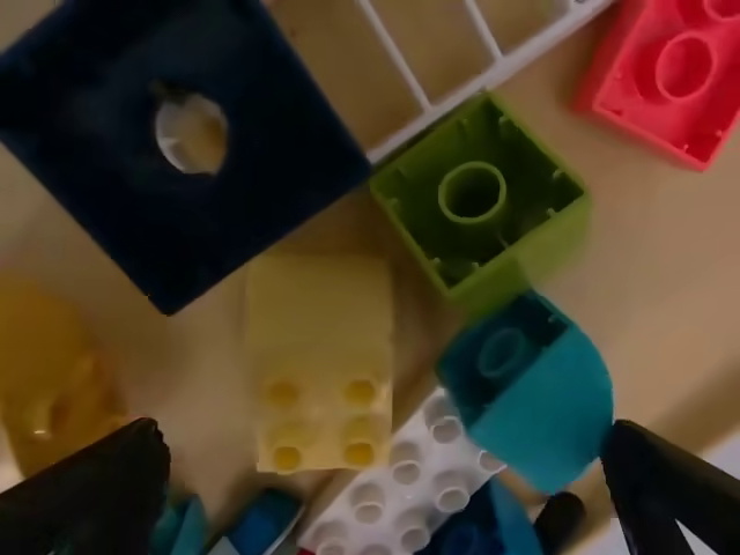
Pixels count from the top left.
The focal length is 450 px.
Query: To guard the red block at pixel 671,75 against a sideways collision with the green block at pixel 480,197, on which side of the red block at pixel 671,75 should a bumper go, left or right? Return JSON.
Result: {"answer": "left"}
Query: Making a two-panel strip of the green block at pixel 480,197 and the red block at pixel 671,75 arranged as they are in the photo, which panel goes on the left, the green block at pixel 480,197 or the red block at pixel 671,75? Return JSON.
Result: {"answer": "the green block"}
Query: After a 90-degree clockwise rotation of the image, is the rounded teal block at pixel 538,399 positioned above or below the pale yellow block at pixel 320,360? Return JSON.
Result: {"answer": "below"}
